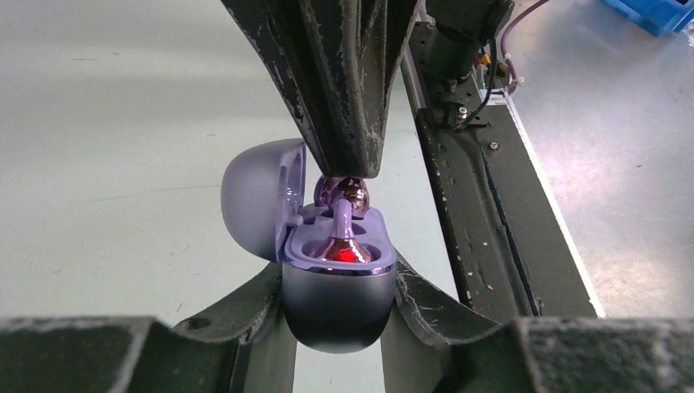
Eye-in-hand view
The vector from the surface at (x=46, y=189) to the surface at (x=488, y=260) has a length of 424 mm.
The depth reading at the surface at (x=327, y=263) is 84 mm.
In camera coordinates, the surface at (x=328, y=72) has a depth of 89 mm.
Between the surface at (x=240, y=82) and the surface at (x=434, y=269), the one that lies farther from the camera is the surface at (x=240, y=82).
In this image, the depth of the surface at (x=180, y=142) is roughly 406 mm.
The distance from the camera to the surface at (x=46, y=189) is 358 mm.
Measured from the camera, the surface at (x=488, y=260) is 371 mm away.
